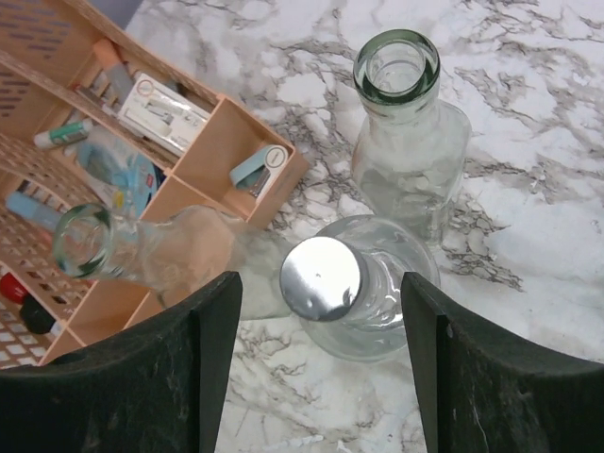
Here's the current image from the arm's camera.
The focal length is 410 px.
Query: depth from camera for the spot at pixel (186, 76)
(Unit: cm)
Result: 37.9
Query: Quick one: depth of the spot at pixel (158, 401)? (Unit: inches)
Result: 3.2
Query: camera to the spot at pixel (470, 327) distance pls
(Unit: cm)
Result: 8.9
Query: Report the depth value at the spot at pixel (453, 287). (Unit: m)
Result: 0.354
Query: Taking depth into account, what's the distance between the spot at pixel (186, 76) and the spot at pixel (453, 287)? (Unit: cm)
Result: 30.5
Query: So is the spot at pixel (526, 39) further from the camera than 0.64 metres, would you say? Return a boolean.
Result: false
